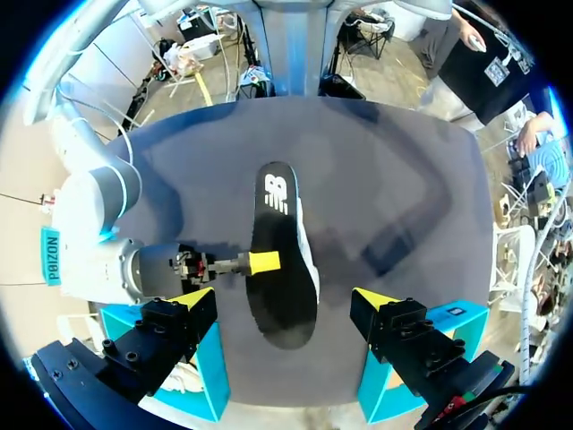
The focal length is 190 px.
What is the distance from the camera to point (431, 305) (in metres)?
0.391

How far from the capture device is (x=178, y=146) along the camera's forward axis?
48.8cm

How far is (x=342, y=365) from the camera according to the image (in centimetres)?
39.1

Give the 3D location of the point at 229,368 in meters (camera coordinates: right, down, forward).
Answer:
(-0.161, 0.434, 0.408)

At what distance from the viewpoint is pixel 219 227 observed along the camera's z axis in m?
0.453

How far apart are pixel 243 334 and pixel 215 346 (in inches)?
3.33

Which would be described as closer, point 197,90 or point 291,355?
point 291,355

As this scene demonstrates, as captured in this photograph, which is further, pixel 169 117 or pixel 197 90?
pixel 197 90

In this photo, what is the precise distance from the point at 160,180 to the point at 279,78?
0.687 m

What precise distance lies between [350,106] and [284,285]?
1.723ft

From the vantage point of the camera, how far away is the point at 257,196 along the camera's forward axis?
251mm

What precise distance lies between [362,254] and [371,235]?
5.3cm

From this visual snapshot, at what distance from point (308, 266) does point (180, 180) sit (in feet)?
1.452

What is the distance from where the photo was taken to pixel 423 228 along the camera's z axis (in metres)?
0.420

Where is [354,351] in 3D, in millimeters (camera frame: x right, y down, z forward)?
(187, 356, 395)

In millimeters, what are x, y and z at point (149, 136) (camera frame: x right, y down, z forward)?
(-490, -299, 505)

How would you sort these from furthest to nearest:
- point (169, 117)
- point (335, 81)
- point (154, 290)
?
1. point (335, 81)
2. point (169, 117)
3. point (154, 290)

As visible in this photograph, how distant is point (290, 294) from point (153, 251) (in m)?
0.178

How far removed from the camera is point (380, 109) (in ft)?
1.521

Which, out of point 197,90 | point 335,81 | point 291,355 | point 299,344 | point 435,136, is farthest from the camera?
point 197,90

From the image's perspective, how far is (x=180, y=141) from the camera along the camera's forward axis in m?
0.490

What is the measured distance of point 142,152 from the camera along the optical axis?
1.637ft

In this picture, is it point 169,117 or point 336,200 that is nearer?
point 336,200
